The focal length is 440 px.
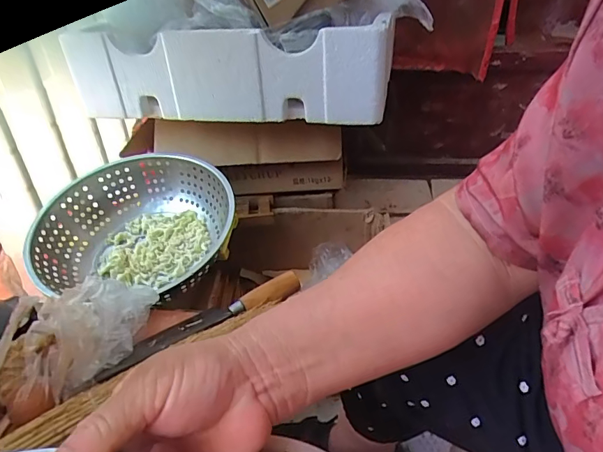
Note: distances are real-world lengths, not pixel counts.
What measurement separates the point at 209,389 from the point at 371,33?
600 mm

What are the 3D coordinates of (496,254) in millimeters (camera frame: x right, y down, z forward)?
(134, 20, 302)

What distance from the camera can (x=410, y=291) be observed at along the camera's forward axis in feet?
0.945

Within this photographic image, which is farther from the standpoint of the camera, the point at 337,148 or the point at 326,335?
the point at 337,148

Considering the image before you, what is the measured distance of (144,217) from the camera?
0.836 metres

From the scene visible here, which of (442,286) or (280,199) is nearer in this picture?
(442,286)

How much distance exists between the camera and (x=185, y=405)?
222 millimetres

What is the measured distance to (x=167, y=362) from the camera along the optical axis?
22.9 centimetres

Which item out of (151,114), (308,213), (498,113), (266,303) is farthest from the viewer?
(498,113)

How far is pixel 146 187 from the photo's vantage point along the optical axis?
857 millimetres

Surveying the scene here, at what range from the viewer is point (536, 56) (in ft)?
4.138

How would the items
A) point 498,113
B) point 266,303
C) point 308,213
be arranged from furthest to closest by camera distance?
point 498,113 → point 308,213 → point 266,303

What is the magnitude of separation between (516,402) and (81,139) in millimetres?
949

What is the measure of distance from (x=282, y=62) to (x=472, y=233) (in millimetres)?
534

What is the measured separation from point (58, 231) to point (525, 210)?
754 mm

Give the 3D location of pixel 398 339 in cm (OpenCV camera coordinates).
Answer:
(6.3, 7.3, 28.4)

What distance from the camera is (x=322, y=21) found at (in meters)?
0.730

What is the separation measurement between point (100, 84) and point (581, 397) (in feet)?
2.853

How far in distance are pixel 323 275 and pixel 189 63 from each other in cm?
48.6

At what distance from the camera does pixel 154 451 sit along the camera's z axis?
0.244 m

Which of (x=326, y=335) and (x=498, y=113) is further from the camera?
(x=498, y=113)

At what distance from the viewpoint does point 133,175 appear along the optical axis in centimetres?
84.2

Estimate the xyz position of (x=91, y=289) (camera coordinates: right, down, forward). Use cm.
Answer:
(-25.5, 7.7, 53.1)
